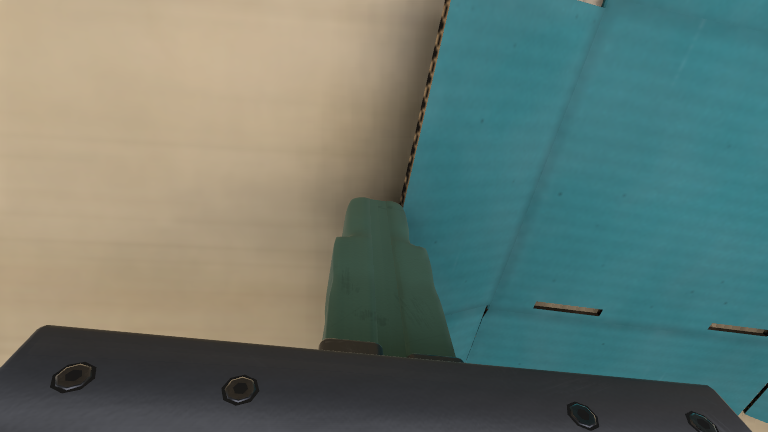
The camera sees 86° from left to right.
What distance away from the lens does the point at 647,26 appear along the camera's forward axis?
0.150 m

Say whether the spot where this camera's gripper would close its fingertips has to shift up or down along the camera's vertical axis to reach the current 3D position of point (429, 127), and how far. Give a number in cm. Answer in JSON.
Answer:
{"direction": "up", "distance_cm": 3.2}

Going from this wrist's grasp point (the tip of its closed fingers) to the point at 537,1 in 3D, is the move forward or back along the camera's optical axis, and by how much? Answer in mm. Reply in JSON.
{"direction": "back", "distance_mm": 22}

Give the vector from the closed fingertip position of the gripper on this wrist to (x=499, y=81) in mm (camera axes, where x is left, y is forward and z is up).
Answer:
(-43, -13, 48)

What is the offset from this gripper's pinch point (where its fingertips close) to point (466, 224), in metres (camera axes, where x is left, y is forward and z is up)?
(-0.038, 0.016, -0.001)

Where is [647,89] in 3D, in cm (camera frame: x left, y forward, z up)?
(-10.3, 16.0, 4.9)

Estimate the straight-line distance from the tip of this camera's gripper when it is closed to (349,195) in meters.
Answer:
0.032

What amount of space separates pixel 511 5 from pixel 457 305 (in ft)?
0.416

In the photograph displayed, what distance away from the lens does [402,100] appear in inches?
6.37

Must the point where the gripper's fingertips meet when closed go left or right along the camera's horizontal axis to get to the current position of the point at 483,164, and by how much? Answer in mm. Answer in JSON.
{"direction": "right", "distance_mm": 42}

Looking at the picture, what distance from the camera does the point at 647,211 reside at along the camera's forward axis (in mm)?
186

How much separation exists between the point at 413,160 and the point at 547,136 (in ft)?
0.206

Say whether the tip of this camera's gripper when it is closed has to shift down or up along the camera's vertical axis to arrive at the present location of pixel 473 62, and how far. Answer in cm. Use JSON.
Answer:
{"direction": "up", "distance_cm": 5.1}

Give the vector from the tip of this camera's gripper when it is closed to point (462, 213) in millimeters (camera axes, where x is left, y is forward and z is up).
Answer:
(-36, 11, 4)

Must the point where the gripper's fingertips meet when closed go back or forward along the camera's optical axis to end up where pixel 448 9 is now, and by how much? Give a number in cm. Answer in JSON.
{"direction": "back", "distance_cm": 3.5}

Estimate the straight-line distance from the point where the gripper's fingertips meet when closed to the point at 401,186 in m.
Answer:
0.033

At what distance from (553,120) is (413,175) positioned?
65 mm

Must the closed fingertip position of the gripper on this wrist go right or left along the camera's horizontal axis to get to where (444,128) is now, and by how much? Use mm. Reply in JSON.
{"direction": "right", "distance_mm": 25}

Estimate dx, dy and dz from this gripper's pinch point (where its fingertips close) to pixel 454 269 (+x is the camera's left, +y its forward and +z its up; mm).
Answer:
(-35, 27, -21)

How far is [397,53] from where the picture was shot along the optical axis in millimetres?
154
